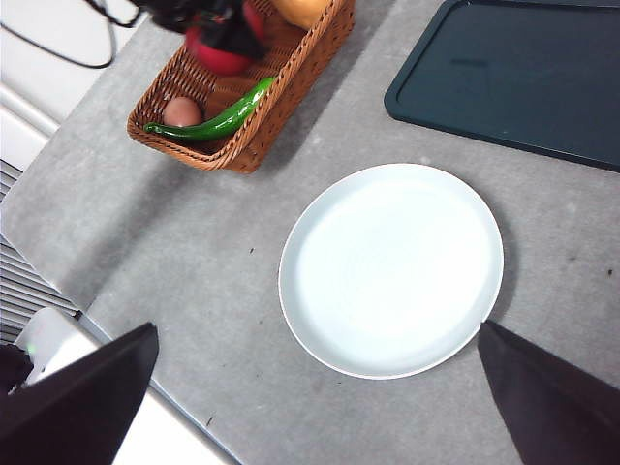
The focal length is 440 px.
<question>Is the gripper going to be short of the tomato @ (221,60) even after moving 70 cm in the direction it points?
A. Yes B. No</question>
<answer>B</answer>
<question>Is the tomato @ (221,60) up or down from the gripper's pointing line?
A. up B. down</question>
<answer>A</answer>
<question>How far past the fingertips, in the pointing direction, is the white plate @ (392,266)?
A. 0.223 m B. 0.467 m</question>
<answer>A</answer>
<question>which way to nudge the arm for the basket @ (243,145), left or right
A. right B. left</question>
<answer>B</answer>
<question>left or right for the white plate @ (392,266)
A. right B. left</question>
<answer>A</answer>
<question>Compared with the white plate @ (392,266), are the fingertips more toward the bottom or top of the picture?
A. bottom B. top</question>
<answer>A</answer>
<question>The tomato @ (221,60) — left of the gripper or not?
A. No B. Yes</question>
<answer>B</answer>
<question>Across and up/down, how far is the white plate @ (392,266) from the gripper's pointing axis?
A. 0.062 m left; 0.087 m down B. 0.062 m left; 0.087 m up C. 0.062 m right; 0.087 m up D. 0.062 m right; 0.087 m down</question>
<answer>D</answer>
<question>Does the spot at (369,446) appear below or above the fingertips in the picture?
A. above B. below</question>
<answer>B</answer>
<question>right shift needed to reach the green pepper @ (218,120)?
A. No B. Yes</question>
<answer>A</answer>
